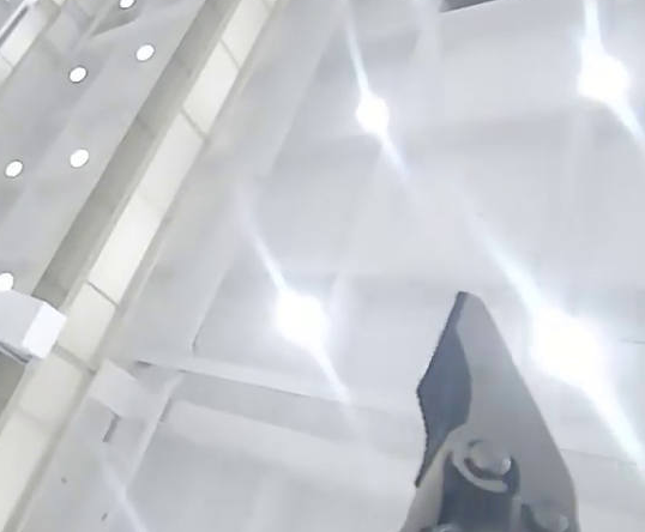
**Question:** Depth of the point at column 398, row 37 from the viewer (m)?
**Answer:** 5.66

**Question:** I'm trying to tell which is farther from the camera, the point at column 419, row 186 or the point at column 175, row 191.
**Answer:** point at column 175, row 191

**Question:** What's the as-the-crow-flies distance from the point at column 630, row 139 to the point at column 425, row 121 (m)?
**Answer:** 1.47

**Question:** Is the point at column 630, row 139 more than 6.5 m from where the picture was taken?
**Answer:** No

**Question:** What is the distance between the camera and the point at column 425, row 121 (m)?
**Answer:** 5.24

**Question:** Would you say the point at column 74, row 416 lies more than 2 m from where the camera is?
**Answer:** Yes

